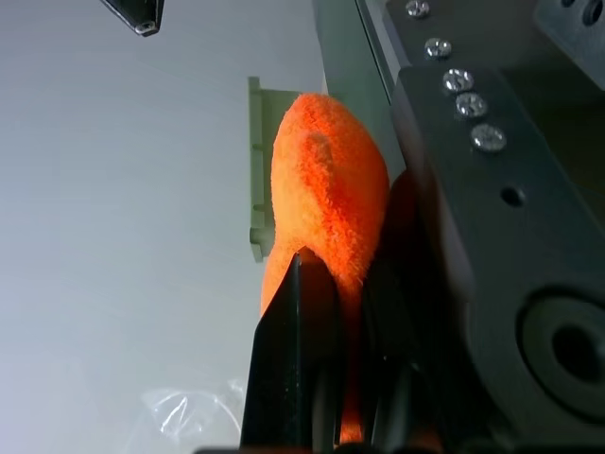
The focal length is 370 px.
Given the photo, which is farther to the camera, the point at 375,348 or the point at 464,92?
the point at 464,92

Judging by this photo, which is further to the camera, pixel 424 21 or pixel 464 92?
pixel 424 21

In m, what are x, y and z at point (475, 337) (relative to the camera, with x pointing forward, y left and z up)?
(0.061, -0.029, -0.018)

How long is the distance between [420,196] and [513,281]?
0.024 m

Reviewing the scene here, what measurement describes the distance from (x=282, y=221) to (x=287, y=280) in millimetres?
18

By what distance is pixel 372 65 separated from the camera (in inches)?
5.61

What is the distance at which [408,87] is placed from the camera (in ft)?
0.293

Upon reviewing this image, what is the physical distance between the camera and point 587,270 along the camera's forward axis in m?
0.067

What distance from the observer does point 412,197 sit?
3.19 inches

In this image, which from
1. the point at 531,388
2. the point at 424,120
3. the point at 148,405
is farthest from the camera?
the point at 148,405

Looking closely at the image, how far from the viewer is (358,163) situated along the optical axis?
0.263ft

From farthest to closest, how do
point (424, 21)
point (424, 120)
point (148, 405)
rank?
1. point (148, 405)
2. point (424, 21)
3. point (424, 120)

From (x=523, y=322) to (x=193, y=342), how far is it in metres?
0.628

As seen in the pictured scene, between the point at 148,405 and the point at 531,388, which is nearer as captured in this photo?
the point at 531,388

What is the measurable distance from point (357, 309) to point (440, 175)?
0.031m

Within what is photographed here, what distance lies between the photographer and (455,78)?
9.2cm

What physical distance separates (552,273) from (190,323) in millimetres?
640

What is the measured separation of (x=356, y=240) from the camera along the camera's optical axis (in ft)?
0.236

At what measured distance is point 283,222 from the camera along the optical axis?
0.277 ft

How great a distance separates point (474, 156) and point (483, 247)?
0.071 feet

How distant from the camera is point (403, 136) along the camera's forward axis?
8.8cm

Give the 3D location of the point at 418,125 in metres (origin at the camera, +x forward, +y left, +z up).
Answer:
(0.081, -0.026, 0.022)

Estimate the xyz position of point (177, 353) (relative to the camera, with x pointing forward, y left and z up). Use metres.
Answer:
(0.615, 0.203, -0.208)
